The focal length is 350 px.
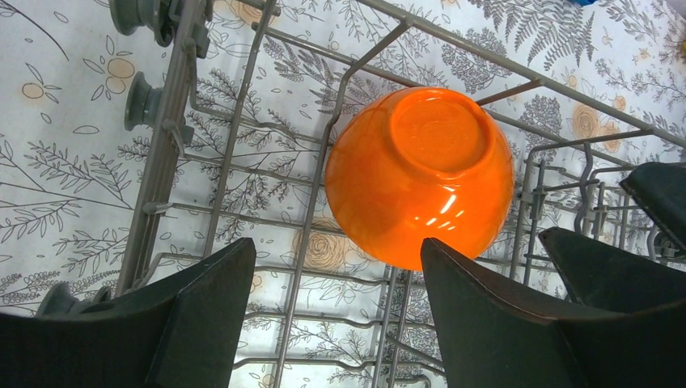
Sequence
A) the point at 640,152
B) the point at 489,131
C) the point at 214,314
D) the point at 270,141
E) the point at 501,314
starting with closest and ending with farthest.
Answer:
the point at 501,314
the point at 214,314
the point at 489,131
the point at 270,141
the point at 640,152

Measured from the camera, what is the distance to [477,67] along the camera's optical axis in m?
0.285

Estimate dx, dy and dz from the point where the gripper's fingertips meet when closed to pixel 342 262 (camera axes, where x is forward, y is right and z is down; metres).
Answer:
(0.092, 0.001, 0.026)

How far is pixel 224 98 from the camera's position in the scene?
0.212m

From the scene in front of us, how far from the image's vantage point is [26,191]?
0.580 feet

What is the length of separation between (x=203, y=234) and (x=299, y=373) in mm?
111

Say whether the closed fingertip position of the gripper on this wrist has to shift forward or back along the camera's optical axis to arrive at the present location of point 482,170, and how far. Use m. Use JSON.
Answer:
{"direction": "forward", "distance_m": 0.023}

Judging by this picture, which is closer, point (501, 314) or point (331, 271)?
point (501, 314)

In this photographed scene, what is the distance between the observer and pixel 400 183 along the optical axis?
0.559 ft

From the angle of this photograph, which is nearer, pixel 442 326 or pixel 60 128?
pixel 442 326

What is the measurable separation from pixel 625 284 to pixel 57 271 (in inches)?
11.83

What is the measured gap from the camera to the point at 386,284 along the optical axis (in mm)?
253

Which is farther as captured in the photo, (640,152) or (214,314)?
(640,152)

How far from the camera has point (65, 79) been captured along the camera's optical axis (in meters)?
0.183

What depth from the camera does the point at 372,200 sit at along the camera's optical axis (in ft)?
0.581

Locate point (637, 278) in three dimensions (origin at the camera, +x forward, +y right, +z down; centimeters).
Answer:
(18.2, 15.4, 4.3)

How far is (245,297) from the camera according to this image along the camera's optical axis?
13.3 cm

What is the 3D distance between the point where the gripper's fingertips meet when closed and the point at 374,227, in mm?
37

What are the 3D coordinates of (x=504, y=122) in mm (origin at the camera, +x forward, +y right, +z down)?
(286, 132, -62)

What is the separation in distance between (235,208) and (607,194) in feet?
1.174

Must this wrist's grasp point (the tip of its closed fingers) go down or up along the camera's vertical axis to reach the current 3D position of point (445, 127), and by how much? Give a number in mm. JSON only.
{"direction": "up", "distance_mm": 55}

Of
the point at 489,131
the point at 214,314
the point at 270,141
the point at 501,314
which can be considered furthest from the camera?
the point at 270,141

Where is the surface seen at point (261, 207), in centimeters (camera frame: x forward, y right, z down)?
(22.1, -5.3, 0.6)

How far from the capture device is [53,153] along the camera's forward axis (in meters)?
0.181

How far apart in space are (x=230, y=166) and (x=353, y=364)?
159 millimetres

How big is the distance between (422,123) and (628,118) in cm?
14.2

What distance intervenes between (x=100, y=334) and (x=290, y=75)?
0.201 meters
